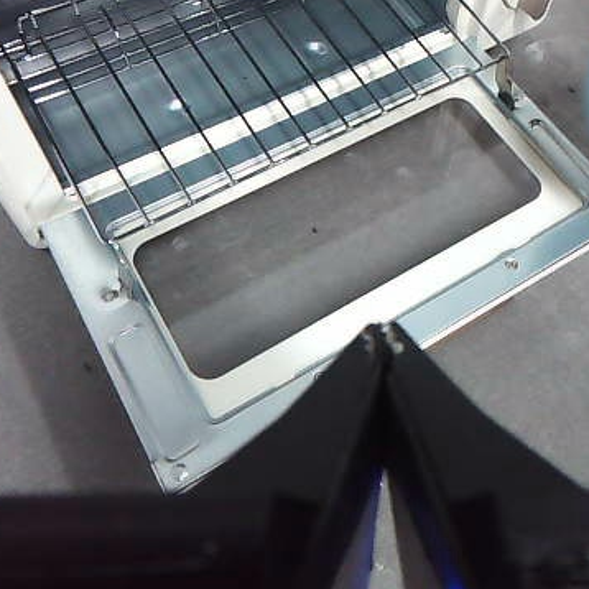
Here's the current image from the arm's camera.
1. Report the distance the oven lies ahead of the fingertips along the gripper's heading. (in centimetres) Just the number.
34
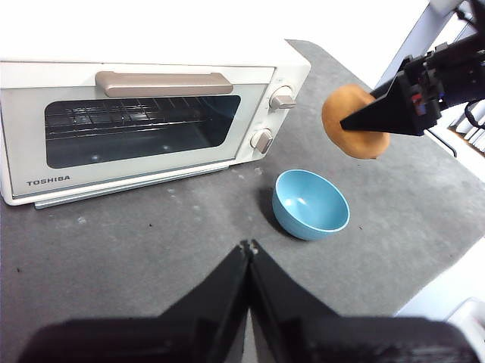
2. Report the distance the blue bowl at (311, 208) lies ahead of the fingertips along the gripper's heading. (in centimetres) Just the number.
40
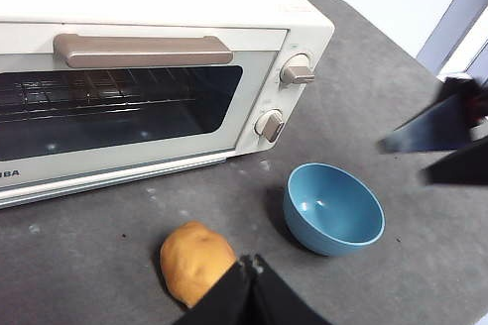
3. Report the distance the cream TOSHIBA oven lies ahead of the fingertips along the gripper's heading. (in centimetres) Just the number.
21
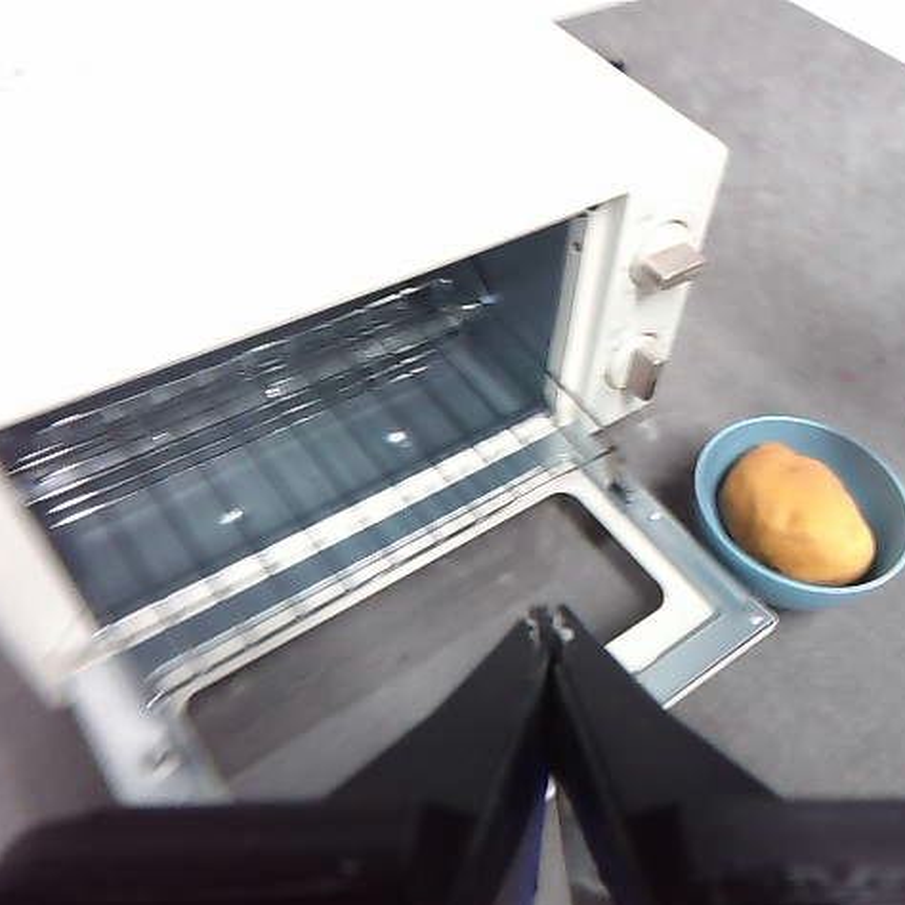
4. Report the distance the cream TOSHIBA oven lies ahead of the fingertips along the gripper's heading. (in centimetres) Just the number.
22
